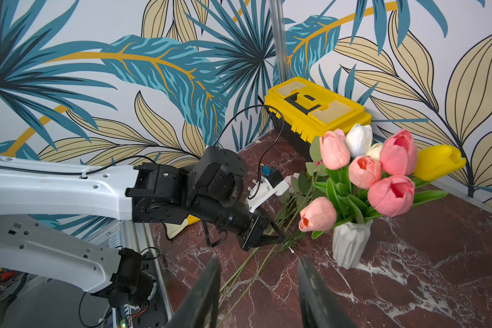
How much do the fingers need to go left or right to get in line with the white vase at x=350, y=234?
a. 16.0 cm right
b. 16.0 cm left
a
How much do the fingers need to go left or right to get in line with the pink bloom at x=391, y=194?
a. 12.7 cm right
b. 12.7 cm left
a
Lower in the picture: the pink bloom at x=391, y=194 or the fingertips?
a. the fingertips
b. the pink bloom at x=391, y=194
a
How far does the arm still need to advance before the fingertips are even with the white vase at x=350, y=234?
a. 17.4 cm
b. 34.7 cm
a
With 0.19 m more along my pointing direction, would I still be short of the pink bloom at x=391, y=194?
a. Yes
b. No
b
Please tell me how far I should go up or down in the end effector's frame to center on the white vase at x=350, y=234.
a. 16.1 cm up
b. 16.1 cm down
b
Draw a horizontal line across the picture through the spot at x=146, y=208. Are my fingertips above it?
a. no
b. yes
a
